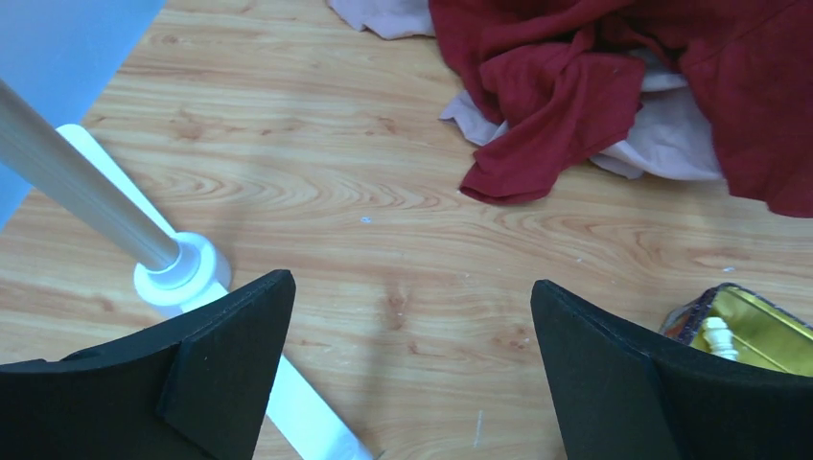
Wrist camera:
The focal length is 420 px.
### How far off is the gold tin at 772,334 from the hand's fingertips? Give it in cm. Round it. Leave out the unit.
26

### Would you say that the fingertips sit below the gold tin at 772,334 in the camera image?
nope

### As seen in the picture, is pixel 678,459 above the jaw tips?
nope

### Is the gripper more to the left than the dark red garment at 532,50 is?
yep

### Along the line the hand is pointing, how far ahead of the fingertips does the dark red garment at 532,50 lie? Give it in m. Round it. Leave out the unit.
0.24

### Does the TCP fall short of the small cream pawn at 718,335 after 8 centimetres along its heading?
nope

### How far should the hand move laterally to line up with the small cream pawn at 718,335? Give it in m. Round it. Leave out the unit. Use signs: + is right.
0.21

